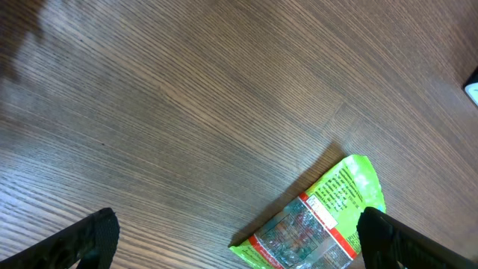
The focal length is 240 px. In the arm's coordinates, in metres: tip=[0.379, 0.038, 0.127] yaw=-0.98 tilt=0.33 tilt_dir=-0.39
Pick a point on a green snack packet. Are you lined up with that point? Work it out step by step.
Green snack packet: at (308, 238)
Going straight down, the gripper lands at: (197, 131)
Offset right in the picture ≈ 0.117 m
Offset up in the picture ≈ -0.128 m
Picture right, in the arm's axes = (cos(yaw), sin(yaw)) = (cos(-0.98), sin(-0.98)) = (0.557, -0.830)
Picture up, in the arm's axes = (-sin(yaw), cos(yaw)) = (0.830, 0.557)
Move = offset right × picture right + offset up × picture up = 0.117 × (0.557, -0.830) + (-0.128) × (0.830, 0.557) = (-0.041, -0.168) m
Goal = tip + move = (0.379, 0.038) + (-0.041, -0.168) = (0.338, -0.130) m
Distance to move = √((-0.041)² + (-0.168)²) = 0.173 m
Lined up (within 0.02 m)? 0.173 ≥ 0.02, so no
